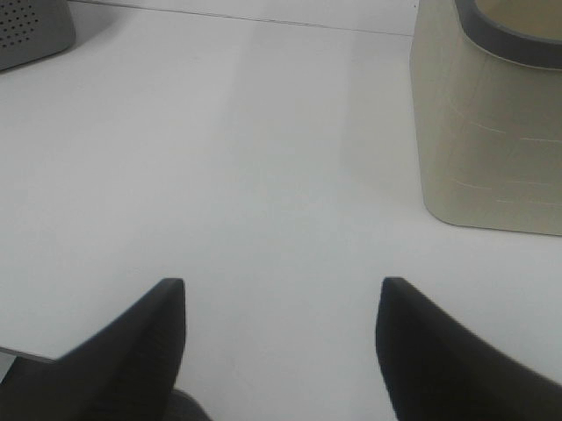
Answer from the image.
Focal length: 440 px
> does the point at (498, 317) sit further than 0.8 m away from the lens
No
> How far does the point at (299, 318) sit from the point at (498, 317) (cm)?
I get 16.9 cm.
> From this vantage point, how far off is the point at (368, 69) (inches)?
I'd say 24.4 in.
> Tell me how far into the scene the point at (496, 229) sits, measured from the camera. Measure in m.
Estimated at 0.437 m.
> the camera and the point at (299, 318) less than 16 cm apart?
No
